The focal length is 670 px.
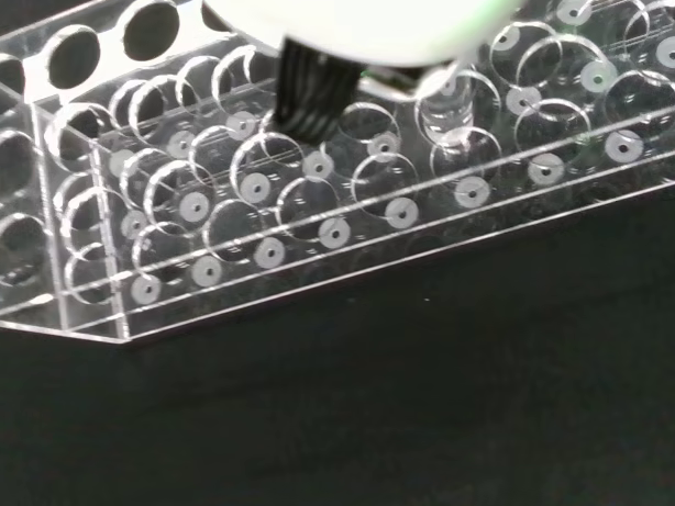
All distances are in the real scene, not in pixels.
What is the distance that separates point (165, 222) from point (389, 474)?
0.384 feet

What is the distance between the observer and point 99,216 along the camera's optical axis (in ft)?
0.80

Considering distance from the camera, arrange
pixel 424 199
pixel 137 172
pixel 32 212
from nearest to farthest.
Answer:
pixel 32 212
pixel 424 199
pixel 137 172

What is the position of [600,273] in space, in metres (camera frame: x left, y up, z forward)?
(-0.082, -0.007, 0.210)

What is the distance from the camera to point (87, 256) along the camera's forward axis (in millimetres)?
226

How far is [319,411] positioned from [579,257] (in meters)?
0.10

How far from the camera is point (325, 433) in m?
0.22

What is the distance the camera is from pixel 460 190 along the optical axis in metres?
0.22

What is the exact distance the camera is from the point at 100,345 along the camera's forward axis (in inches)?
9.67

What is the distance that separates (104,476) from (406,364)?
11.3 cm

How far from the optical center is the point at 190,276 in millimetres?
239

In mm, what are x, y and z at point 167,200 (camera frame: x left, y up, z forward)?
(62, 19, 245)

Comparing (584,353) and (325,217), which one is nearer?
(584,353)

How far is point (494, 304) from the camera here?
0.22 m

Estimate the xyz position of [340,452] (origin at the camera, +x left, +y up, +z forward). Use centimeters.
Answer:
(-0.1, -6.5, 21.8)

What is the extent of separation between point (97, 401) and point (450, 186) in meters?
0.15

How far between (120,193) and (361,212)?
9.0 cm

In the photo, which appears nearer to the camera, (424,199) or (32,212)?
(32,212)

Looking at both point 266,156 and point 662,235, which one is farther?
point 266,156

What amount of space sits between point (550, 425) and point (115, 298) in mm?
152

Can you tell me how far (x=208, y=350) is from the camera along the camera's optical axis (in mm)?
235

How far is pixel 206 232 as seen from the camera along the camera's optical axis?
239mm

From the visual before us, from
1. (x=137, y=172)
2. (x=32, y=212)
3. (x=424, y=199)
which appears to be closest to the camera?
(x=32, y=212)
